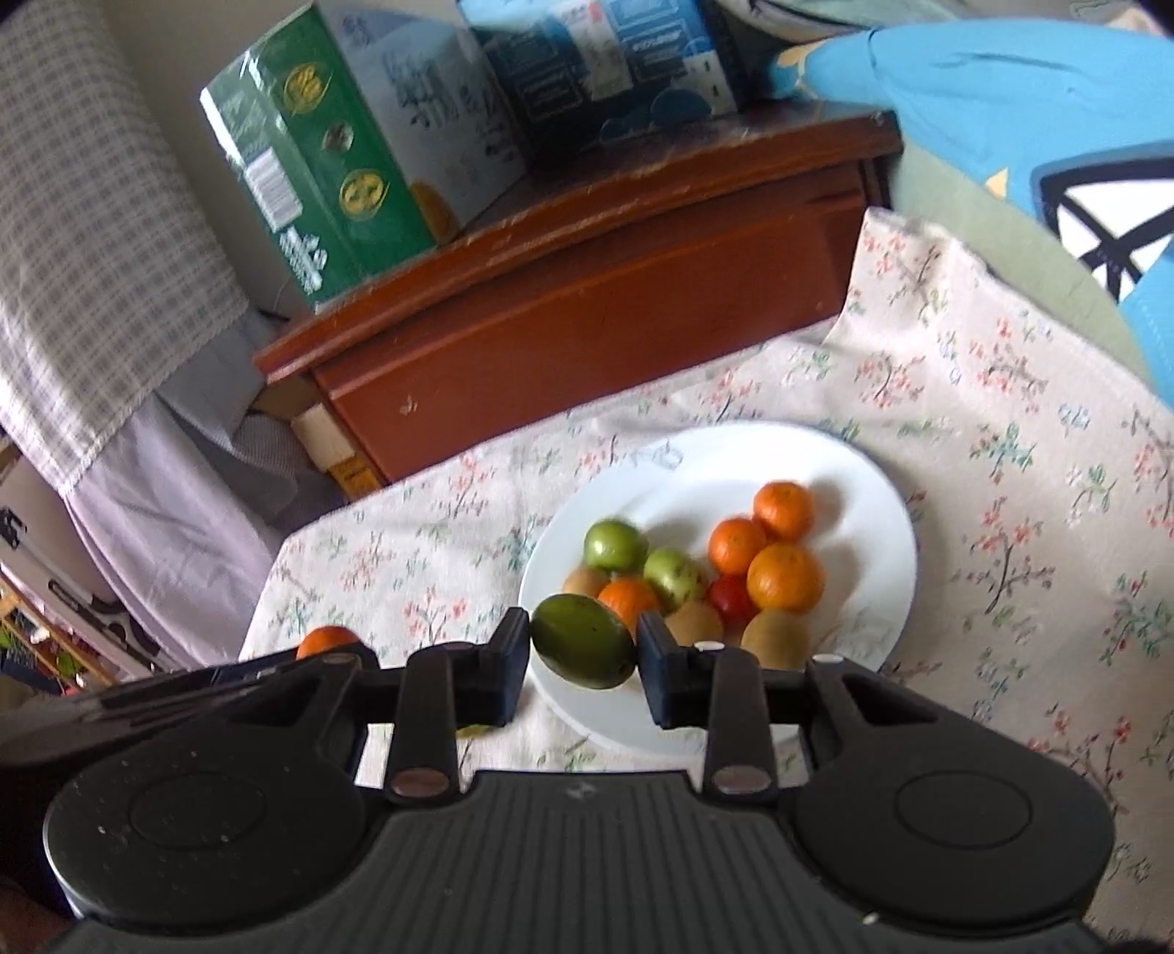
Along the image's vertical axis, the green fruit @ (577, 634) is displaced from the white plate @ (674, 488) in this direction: down.
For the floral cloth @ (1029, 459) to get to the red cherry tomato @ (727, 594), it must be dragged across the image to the left.
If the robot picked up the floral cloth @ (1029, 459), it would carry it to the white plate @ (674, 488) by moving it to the left in the frame.
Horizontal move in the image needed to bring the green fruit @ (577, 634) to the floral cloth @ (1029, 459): right.
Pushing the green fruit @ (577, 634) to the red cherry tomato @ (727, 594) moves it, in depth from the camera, farther
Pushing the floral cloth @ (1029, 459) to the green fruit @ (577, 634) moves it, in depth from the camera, closer
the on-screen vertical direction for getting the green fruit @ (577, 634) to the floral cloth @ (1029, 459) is up
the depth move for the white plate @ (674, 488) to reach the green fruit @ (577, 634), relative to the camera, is closer
